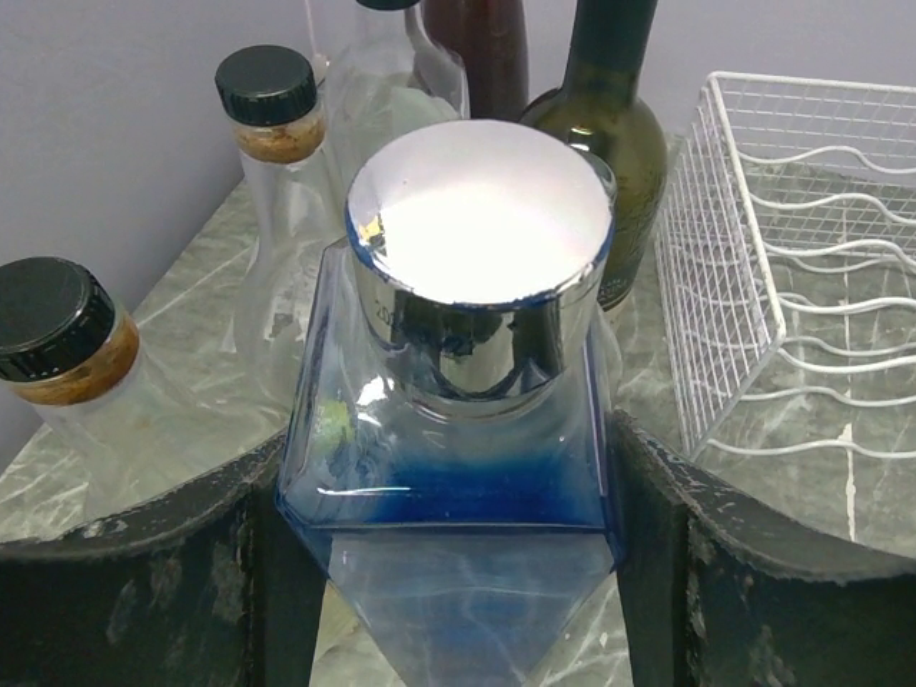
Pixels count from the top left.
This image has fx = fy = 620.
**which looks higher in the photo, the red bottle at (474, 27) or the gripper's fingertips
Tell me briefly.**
In the photo, the red bottle at (474, 27) appears higher than the gripper's fingertips.

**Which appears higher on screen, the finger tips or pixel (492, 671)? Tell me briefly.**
In the shot, the finger tips appear higher than pixel (492, 671).

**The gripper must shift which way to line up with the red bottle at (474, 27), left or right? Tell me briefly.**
Left, as far as I can tell.

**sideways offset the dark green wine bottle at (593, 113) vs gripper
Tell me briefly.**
My estimate is 40 mm right.

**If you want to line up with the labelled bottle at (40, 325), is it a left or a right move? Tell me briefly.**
Pretty sure it's left.

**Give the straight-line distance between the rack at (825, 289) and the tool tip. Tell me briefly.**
It's 430 mm.

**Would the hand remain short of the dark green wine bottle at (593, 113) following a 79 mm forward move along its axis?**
yep

